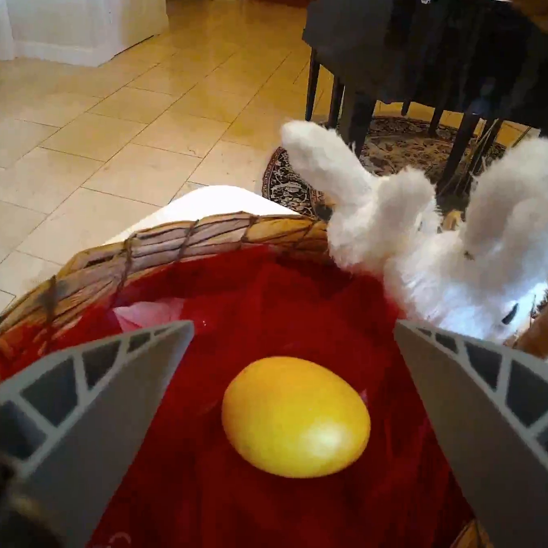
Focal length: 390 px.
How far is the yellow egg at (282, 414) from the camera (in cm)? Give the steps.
Physical size ≈ 5.2 cm
Edges: (222, 399), (368, 437)
Apparent size = √((368 − 222)² + (437 − 399)²) = 151 px
Distance = focal length × physical size / apparent size = 390 × 5.2 / 151 = 13.4 cm
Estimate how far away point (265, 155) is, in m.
1.998
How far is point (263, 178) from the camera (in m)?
1.799
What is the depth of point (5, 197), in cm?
151.7
